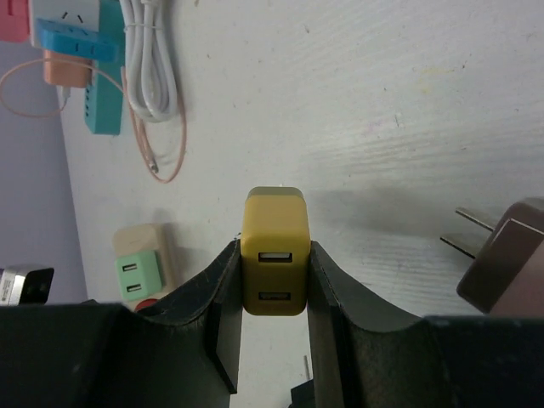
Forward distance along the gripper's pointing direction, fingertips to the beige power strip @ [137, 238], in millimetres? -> 104 mm
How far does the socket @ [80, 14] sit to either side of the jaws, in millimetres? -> 198 mm left
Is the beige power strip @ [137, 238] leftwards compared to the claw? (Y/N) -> Y
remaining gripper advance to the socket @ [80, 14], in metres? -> 0.280 m
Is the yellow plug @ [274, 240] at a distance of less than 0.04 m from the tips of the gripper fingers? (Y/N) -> Y
